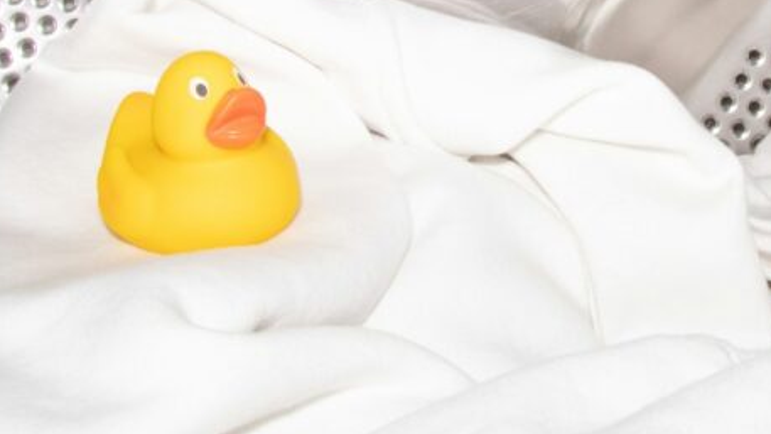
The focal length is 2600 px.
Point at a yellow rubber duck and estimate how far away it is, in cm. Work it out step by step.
Pixel: (196, 164)
Edges: (102, 162), (296, 164)
Apparent size = sqrt((296 - 102)**2 + (164 - 162)**2) = 194 px
True size ~ 7.5 cm
Depth = focal length * true size / apparent size = 2600 * 7.5 / 194 = 100.5 cm
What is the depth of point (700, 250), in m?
1.05
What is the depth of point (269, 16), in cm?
110.3
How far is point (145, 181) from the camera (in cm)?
101.6
